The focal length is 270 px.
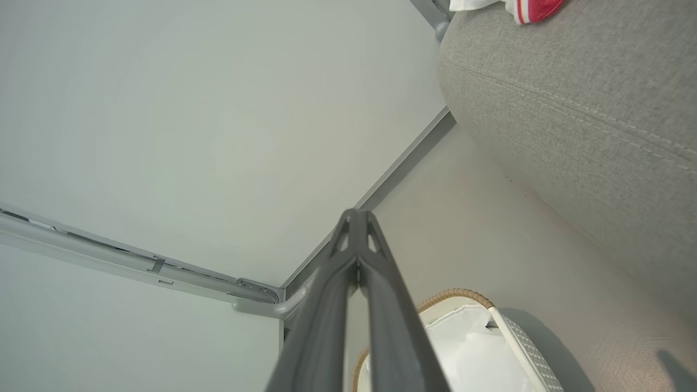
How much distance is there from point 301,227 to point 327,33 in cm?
52.3

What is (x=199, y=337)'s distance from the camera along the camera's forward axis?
66.0cm

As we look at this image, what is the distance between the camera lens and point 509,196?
1.616 feet

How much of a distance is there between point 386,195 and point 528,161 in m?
0.56

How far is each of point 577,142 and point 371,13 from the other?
19.62 inches

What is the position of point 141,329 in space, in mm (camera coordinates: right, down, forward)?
(-477, 309, 593)

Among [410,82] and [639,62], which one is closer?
[639,62]

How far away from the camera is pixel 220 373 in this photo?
24.93 inches

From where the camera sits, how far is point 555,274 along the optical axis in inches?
14.92

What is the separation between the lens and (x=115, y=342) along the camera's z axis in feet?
1.79

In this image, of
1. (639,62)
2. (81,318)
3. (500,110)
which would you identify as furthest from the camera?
(81,318)

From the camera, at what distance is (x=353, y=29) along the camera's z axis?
547 millimetres

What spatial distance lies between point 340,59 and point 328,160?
0.804 ft

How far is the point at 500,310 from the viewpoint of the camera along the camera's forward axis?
0.42m

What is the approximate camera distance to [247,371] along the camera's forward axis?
2.211ft

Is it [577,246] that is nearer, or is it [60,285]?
[577,246]

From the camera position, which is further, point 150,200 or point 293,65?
point 150,200

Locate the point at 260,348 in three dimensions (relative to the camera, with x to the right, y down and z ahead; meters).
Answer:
(-0.247, 0.430, 0.736)

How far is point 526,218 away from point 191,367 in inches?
30.57

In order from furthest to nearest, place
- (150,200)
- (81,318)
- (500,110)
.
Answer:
1. (150,200)
2. (81,318)
3. (500,110)

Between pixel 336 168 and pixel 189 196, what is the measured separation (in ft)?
1.30

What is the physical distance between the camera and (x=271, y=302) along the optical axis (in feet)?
2.92

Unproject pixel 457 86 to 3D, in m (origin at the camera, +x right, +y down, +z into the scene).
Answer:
(0.130, -0.129, 0.314)
